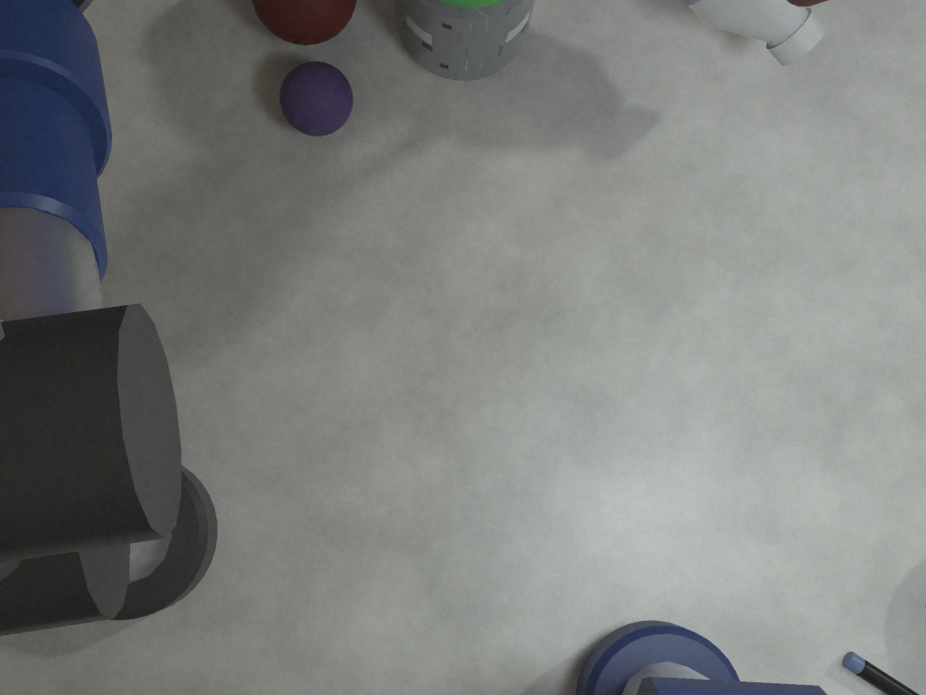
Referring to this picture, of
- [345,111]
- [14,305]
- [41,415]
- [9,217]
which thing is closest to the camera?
[41,415]

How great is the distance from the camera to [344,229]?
2.014 ft

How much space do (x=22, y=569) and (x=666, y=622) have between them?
355 millimetres

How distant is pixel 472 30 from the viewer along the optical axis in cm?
56.0

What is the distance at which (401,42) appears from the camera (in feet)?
2.06

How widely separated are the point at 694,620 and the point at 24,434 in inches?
16.86

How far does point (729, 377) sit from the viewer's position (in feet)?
2.00

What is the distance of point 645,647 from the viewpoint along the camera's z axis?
1.801ft

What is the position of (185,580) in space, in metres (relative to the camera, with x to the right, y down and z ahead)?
(-0.147, 0.123, 0.545)

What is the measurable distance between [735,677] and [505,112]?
0.35 m

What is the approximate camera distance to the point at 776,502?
600 mm

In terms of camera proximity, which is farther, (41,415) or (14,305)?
(14,305)

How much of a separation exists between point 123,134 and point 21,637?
295 mm

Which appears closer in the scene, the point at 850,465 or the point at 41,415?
the point at 41,415

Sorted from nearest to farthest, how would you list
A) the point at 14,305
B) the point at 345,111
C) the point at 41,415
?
1. the point at 41,415
2. the point at 14,305
3. the point at 345,111

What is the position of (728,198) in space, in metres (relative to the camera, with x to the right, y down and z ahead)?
(0.162, -0.091, 0.628)

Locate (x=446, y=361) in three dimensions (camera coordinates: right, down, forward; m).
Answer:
(-0.010, 0.008, 0.604)

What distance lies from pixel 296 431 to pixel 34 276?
0.989 feet

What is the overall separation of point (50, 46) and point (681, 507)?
0.41 metres

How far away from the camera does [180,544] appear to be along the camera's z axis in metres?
0.55

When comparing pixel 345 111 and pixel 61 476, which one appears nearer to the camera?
pixel 61 476

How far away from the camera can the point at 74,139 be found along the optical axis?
0.36 m

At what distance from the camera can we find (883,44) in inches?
25.54
